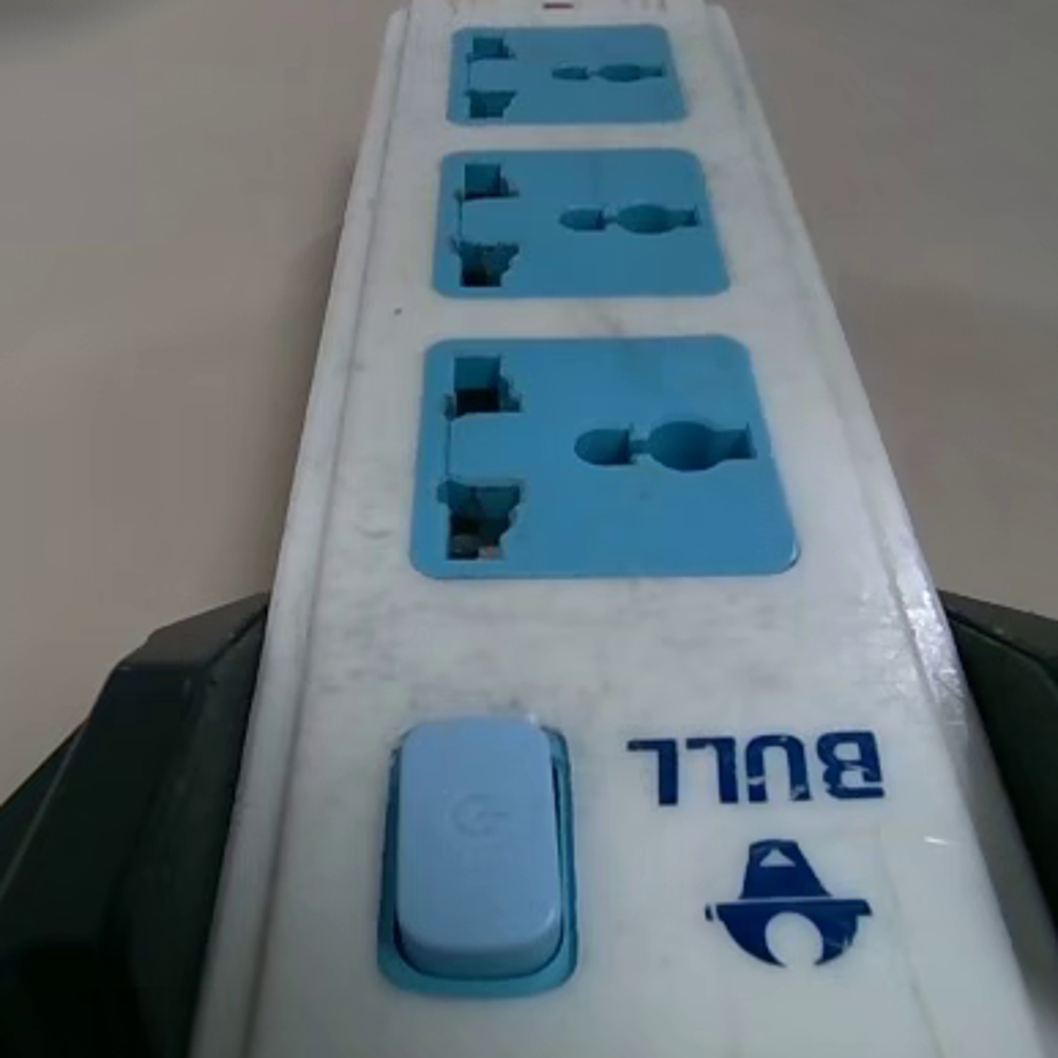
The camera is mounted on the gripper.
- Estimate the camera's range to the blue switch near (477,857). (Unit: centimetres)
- 6.9 cm
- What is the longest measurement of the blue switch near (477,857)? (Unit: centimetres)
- 1.8 cm
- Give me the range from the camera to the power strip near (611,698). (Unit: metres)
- 0.080 m
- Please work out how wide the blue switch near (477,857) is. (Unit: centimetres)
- 1.2 cm
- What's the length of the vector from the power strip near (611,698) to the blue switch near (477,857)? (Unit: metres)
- 0.017 m
